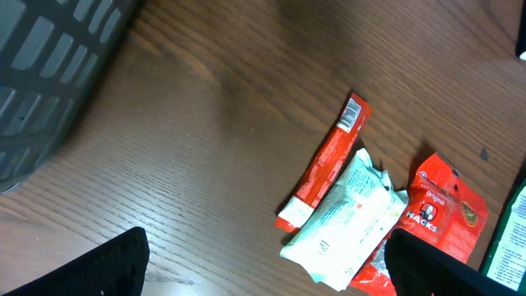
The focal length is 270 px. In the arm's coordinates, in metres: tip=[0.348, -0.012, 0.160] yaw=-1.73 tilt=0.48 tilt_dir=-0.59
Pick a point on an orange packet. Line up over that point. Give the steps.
Orange packet: at (445, 216)
Where the gripper would land: (226, 179)
Error right in the picture ≈ 0.219 m
Error up in the picture ≈ -0.037 m
Picture right, in the arm's axes = (cos(yaw), sin(yaw)) = (cos(-1.73), sin(-1.73)) = (-0.159, -0.987)
Picture up, in the arm's axes = (-sin(yaw), cos(yaw)) = (0.987, -0.159)
Move = error right * picture right + error up * picture up = 0.219 * (-0.159, -0.987) + (-0.037) * (0.987, -0.159) = (-0.071, -0.210) m
Target = tip + move = (0.348, -0.012) + (-0.071, -0.210) = (0.277, -0.222) m
Length of the move = sqrt((-0.071)^2 + (-0.210)^2) = 0.222 m
Lined up before moving (within 0.02 m)? 0.222 >= 0.02, so no
